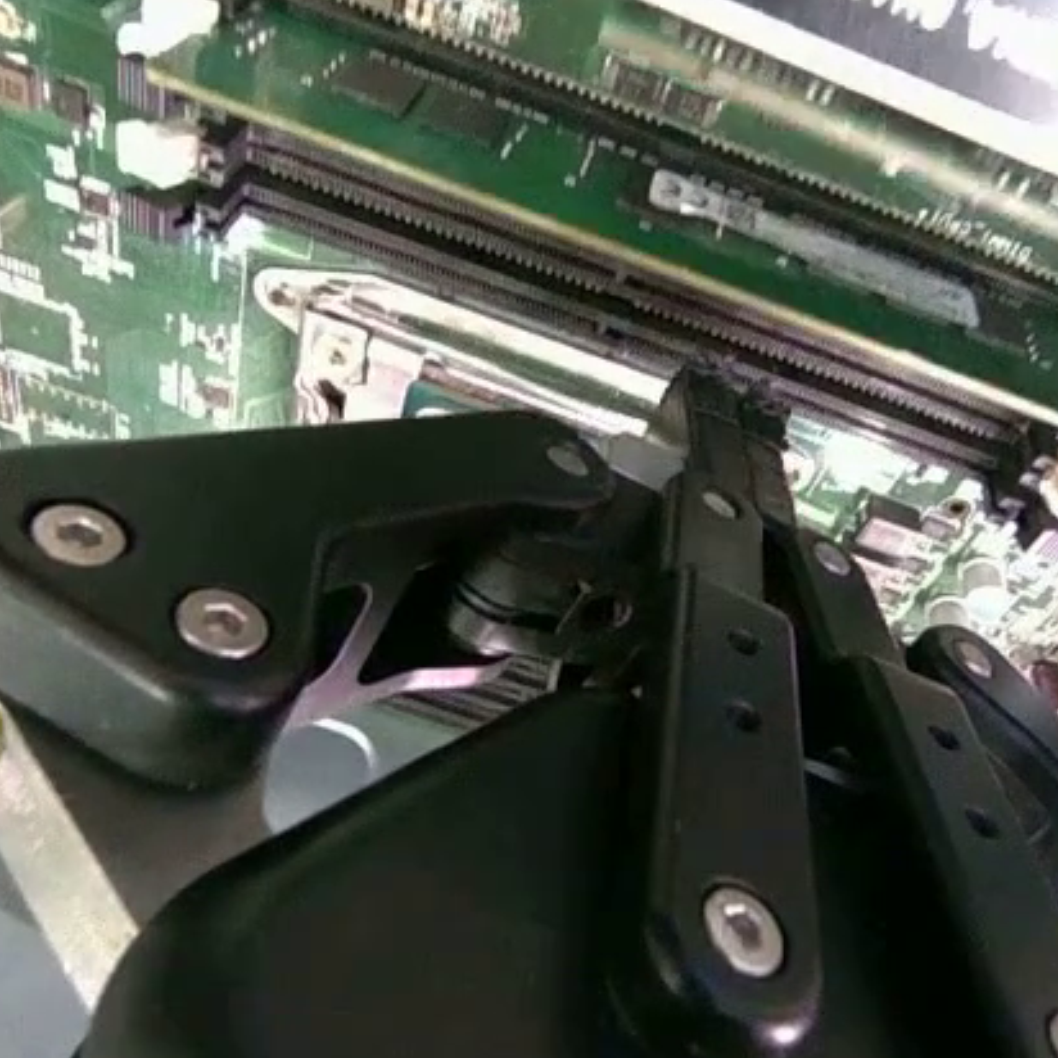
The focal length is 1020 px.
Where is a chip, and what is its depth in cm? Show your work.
Pixel: (368, 78)
Opposite edges: (346, 64), (415, 99)
Span in pixels = √((415 - 346)² + (99 - 64)²) = 77 px
Physical span ≈ 1.0 cm
Depth = focal length · physical span / span in pixels = 1020 · 1.0 / 77 = 13.2 cm
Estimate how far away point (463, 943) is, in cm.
6.1
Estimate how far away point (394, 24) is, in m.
0.139
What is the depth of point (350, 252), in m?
0.163
